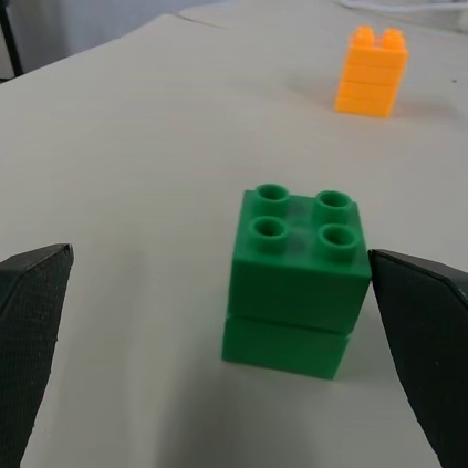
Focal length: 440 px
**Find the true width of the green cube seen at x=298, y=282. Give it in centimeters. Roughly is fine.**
Probably around 3 centimeters.

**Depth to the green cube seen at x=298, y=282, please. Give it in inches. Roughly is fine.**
4 inches.

